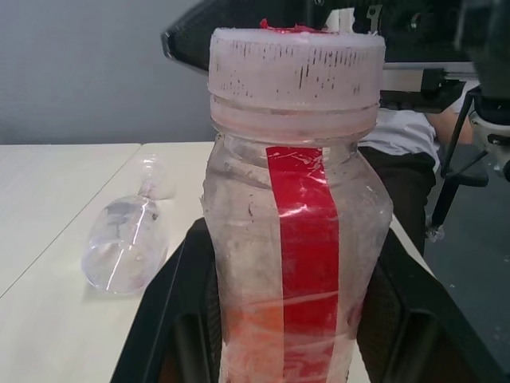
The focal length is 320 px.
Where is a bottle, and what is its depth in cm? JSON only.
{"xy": [296, 205], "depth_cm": 5.9}
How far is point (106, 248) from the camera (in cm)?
26.5
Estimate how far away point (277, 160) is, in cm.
6.1
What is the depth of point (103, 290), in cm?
26.3
